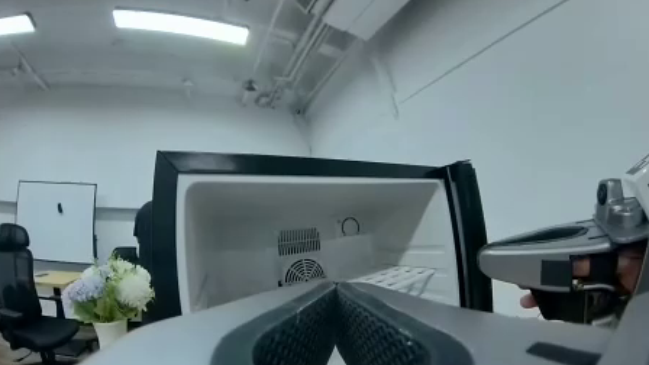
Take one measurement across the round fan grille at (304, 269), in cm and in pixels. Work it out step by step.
True size ≈ 6.7 cm
Opposite edges: (285, 274), (319, 266)
Size in the image = sqrt((319 - 285)^2 + (274 - 266)^2) = 35 px
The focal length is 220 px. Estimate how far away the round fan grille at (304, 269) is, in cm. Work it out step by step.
Distance from the camera = focal length * true size / size in the image = 220 * 6.7 / 35 = 42.1 cm
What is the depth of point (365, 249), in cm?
48.4
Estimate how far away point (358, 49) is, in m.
2.373
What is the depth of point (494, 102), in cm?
120.2
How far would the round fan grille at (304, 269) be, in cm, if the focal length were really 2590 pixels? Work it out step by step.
Distance from the camera = focal length * true size / size in the image = 2590 * 6.7 / 35 = 495.8 cm
